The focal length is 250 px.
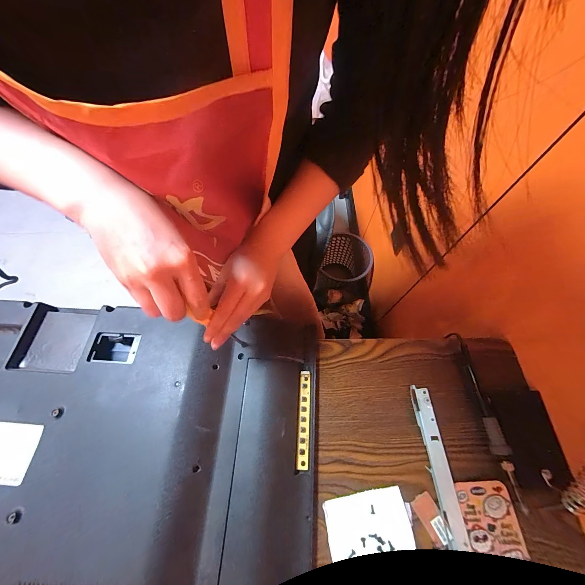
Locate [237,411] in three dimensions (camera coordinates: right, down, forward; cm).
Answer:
(-7.2, 15.5, 32.4)

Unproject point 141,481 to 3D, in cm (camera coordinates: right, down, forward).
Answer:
(-16.5, 20.7, 27.3)

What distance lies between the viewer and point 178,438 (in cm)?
29.4

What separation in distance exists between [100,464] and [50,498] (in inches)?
2.18

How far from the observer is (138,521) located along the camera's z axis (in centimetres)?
25.7

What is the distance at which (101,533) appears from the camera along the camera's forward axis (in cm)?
25.6

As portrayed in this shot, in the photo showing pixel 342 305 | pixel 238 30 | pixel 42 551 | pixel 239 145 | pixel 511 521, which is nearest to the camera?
pixel 238 30

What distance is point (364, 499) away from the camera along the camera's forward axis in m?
0.314

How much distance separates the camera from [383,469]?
0.328 meters

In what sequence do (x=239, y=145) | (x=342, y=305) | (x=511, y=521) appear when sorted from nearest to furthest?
(x=239, y=145) → (x=511, y=521) → (x=342, y=305)

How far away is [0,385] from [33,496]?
154 millimetres

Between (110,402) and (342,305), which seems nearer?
(110,402)

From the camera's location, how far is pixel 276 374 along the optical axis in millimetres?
350

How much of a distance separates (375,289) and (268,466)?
84.6cm

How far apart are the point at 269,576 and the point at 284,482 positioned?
0.260ft

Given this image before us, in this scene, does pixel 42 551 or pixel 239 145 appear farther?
pixel 42 551

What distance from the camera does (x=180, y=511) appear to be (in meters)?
0.267

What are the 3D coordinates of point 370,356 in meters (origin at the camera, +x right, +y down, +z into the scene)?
(0.124, 0.102, 0.396)

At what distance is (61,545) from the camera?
253 mm

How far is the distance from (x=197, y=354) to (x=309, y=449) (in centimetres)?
19.6

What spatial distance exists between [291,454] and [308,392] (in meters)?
0.079

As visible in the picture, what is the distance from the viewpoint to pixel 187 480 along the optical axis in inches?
11.01

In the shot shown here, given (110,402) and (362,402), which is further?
(362,402)
